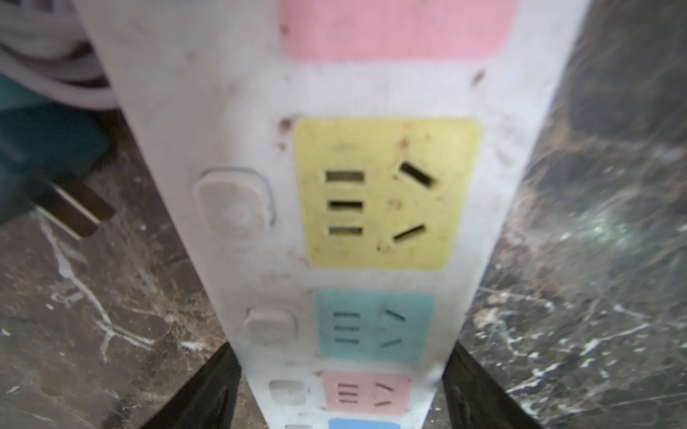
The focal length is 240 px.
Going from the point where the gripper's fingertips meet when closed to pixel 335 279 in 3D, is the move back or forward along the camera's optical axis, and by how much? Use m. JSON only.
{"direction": "back", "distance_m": 0.031}

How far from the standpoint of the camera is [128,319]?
137mm

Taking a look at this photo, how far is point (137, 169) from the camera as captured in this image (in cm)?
8.5

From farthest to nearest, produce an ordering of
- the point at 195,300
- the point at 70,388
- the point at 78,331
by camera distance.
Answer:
the point at 70,388
the point at 78,331
the point at 195,300

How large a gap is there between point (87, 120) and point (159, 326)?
0.369 feet

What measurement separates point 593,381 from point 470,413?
0.132 metres

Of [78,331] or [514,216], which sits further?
[78,331]

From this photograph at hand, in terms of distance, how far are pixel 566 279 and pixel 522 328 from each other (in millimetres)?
33

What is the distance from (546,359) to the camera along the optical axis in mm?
130

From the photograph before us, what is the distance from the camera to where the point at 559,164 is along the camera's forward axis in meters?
0.074

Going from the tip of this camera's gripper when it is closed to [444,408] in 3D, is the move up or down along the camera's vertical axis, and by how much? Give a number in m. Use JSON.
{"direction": "down", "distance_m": 0.081}

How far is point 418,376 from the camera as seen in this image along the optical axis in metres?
0.084

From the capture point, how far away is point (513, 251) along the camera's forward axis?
0.093 metres

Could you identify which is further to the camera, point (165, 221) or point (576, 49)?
point (165, 221)

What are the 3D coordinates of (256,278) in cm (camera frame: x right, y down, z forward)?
(-2.3, 1.7, 6.5)

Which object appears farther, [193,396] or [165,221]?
[165,221]

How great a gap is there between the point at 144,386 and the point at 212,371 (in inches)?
6.97

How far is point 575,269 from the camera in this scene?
0.313 ft

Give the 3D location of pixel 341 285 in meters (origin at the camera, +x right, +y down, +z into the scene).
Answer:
(0.000, 0.018, 0.064)

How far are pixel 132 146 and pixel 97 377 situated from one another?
20.8cm

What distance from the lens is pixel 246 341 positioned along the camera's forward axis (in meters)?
0.080

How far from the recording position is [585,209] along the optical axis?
8.1cm

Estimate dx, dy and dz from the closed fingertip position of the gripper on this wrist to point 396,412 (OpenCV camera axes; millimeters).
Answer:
(23, 27, 5)

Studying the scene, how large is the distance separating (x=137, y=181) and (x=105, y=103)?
2.6 cm

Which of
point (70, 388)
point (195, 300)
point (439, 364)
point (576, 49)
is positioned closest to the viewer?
point (576, 49)

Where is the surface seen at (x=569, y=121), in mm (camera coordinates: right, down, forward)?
(63, -24, 67)

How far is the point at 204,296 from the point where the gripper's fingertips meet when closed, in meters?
0.074
